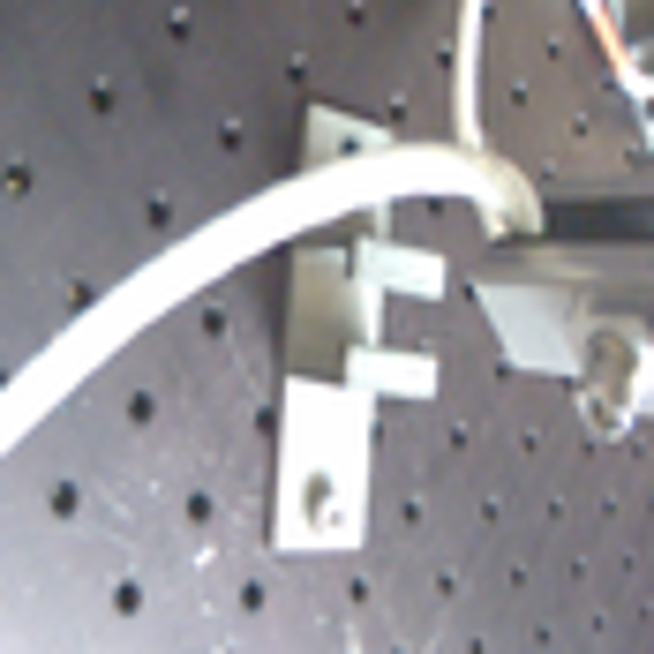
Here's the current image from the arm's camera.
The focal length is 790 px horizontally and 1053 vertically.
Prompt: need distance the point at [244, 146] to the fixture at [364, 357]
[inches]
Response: around 2.0 inches

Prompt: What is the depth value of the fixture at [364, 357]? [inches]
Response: around 7.3 inches

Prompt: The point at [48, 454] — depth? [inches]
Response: around 6.7 inches

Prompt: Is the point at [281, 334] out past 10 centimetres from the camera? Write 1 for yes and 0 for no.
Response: 1

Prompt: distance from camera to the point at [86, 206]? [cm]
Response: around 17.4 centimetres

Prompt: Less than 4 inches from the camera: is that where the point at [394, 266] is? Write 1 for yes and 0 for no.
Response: 0

